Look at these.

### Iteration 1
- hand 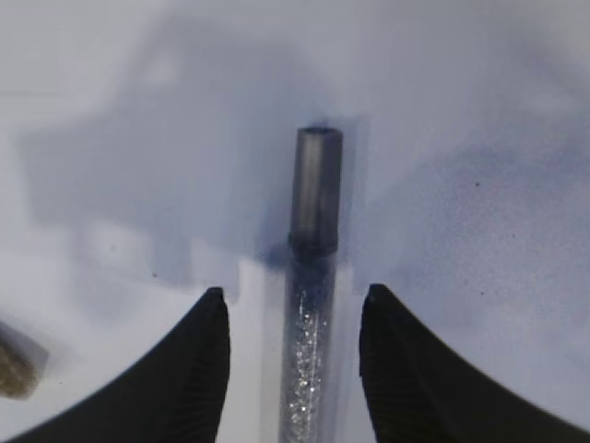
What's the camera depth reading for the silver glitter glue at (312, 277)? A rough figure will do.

12 cm

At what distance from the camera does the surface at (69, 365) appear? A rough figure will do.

14 cm

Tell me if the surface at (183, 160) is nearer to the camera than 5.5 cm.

no

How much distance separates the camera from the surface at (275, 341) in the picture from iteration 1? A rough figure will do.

14 cm


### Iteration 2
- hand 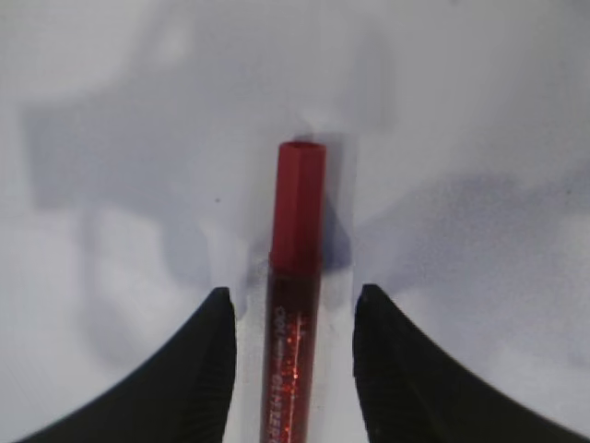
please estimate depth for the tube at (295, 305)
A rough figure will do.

11 cm

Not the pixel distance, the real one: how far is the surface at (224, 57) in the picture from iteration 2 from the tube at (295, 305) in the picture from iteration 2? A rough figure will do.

6 cm

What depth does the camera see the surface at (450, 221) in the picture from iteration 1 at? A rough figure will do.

13 cm

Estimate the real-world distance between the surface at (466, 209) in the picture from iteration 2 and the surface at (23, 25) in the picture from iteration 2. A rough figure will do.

12 cm

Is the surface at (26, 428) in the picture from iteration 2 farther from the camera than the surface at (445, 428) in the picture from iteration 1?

yes

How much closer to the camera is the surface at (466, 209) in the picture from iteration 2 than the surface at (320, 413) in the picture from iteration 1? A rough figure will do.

3 cm

